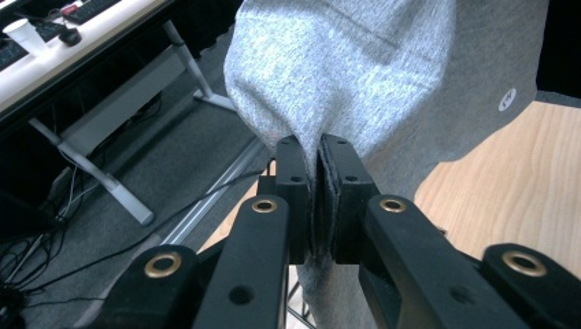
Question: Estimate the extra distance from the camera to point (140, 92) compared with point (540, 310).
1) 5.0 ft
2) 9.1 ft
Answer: 1

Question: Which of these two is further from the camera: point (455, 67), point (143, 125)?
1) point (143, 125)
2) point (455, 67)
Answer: 1

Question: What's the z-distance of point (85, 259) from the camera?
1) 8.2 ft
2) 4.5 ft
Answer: 2

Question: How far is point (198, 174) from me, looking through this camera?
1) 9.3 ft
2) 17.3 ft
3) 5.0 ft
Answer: 3

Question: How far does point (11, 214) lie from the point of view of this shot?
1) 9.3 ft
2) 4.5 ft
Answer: 2

